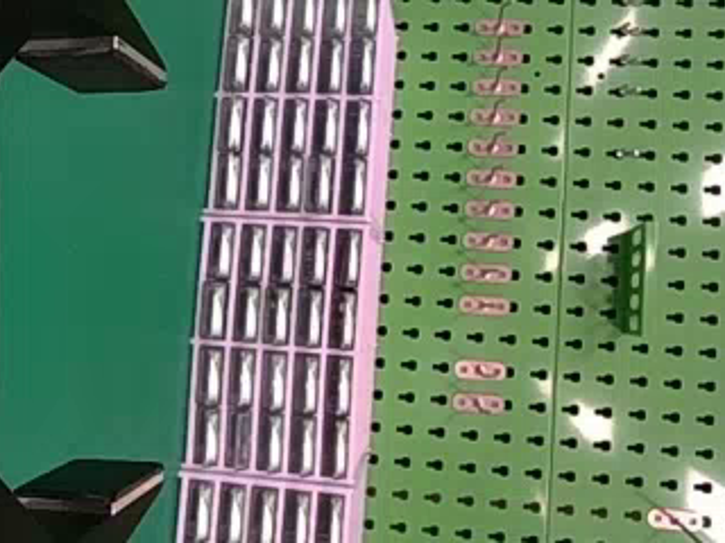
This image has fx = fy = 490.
the spot at (397,111) z distance from camera = 75 cm
the spot at (535,41) depth value = 70 cm
viewer distance to the spot at (710,295) = 65 cm
